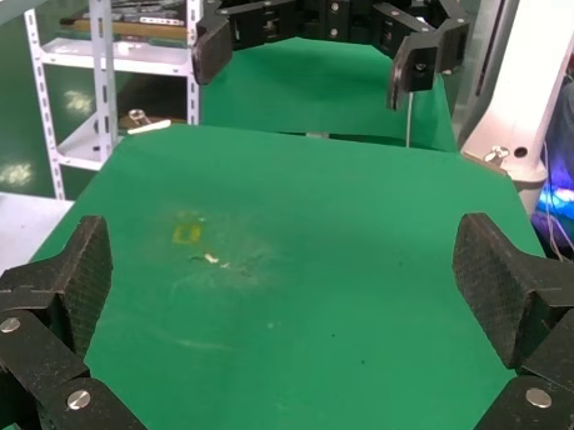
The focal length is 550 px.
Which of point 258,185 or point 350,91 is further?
point 350,91

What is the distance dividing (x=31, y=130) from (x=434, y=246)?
205.0cm

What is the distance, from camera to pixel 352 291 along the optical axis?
0.552 meters

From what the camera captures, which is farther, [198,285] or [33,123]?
[33,123]

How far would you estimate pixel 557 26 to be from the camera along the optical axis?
4.356 feet

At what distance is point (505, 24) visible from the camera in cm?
146.4

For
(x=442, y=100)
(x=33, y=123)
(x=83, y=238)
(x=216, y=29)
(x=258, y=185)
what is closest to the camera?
(x=83, y=238)

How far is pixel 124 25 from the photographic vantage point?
127.2 centimetres

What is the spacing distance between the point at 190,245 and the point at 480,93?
1287mm

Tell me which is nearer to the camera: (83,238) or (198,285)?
(83,238)

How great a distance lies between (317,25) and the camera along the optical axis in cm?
30.8

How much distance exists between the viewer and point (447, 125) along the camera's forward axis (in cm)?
111.4

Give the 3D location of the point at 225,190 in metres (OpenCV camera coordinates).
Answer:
(-0.077, -0.030, 0.668)

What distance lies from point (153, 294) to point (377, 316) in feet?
0.705

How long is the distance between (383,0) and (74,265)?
0.240m

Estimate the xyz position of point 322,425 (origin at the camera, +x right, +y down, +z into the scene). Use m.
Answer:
(0.026, 0.164, 0.432)

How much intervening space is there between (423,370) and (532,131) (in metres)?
1.206

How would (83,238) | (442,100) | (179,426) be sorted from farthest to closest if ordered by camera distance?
(442,100)
(179,426)
(83,238)

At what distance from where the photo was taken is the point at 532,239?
648 millimetres

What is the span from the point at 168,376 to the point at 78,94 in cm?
235.5

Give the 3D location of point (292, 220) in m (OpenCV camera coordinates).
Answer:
(0.004, 0.006, 0.633)

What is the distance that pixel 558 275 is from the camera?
130 millimetres

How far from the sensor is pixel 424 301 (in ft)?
1.812
